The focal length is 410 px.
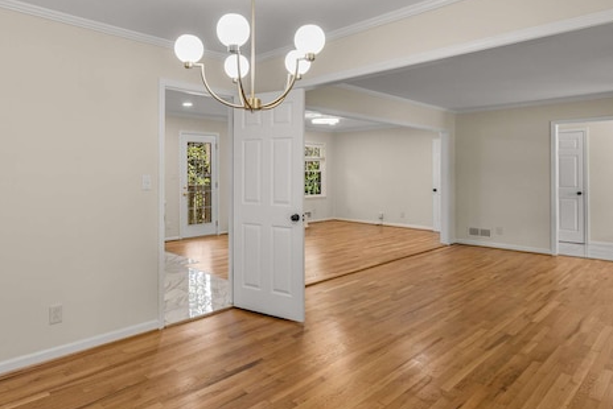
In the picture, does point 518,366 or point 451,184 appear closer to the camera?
point 518,366

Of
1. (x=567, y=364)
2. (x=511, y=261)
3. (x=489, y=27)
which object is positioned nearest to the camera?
(x=489, y=27)

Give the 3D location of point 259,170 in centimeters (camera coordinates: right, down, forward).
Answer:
(-47, -33, 396)

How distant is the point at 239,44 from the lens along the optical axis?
194 centimetres

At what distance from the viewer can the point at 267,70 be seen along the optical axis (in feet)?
13.3

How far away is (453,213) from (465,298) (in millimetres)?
3787

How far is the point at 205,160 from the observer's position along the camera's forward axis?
8.68 meters

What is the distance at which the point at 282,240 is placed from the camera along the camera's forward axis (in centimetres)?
388

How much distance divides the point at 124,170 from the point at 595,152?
8492 mm

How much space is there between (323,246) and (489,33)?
18.2 feet

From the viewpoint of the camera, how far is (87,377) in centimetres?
273

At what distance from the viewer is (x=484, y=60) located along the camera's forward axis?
455cm

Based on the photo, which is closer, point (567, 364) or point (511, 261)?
point (567, 364)

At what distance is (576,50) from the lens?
14.2ft

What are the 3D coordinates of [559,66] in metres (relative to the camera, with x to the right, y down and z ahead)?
(2.89, -1.61, 4.99)

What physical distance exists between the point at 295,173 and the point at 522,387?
2.26m

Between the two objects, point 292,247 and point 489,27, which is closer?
point 489,27

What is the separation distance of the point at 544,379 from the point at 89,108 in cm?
384

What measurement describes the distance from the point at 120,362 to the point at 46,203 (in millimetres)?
1305

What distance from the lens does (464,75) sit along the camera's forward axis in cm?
528

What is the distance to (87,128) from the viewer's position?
10.1 ft

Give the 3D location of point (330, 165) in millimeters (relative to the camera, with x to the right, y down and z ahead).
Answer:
(653, -1124, 11736)

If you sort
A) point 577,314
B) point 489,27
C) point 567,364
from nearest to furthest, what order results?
point 489,27 < point 567,364 < point 577,314
